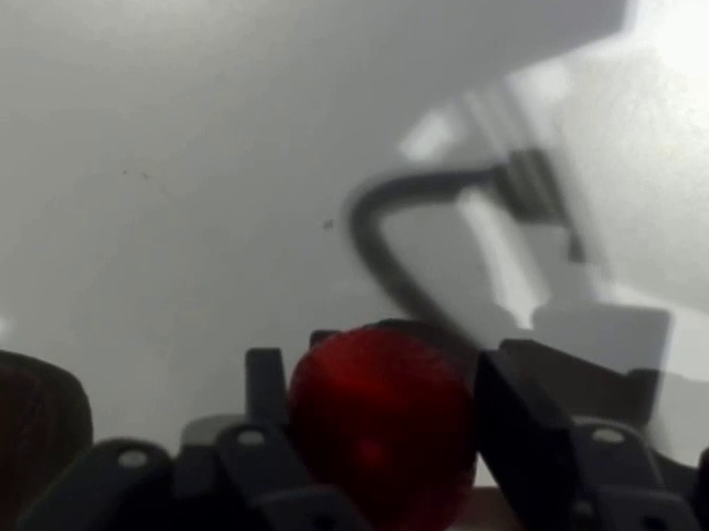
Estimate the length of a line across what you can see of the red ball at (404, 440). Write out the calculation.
True size ≈ 4.2 cm
Endpoints: (311, 350), (465, 499)
Size in the image = sqrt((465 - 311)^2 + (499 - 350)^2) = 214 px
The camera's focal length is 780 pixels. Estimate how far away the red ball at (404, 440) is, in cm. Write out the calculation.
Depth = focal length * true size / size in the image = 780 * 4.2 / 214 = 15.3 cm
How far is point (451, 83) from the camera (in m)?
0.165
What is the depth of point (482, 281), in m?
0.177
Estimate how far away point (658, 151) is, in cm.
15.9
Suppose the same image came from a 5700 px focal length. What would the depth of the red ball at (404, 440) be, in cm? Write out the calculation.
Depth = focal length * true size / size in the image = 5700 * 4.2 / 214 = 111.9 cm
